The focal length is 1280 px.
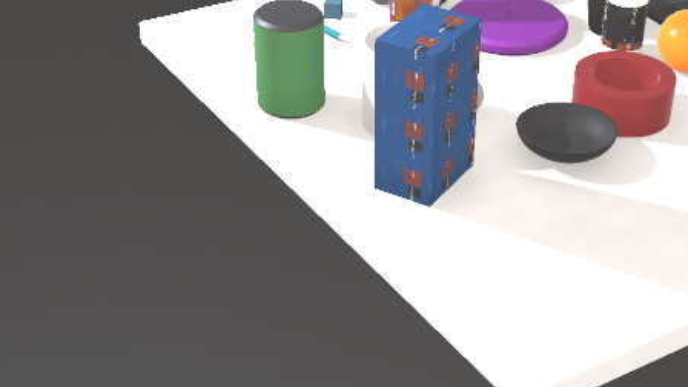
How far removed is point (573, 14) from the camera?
1622 millimetres

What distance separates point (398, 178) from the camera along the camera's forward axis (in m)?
1.258

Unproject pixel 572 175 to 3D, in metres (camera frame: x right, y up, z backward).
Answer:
(0.233, 0.018, -1.301)

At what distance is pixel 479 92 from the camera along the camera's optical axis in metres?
1.389

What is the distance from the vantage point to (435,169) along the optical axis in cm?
123.7

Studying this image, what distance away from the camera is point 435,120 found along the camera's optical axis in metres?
1.204

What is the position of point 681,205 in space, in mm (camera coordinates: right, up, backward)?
(335, -11, -1254)

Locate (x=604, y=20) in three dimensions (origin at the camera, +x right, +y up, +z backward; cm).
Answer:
(30.8, 20.5, -150.6)

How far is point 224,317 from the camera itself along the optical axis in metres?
2.425

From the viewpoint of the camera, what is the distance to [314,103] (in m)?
1.395

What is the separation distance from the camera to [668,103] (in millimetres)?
1365

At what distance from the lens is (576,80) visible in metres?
1.380
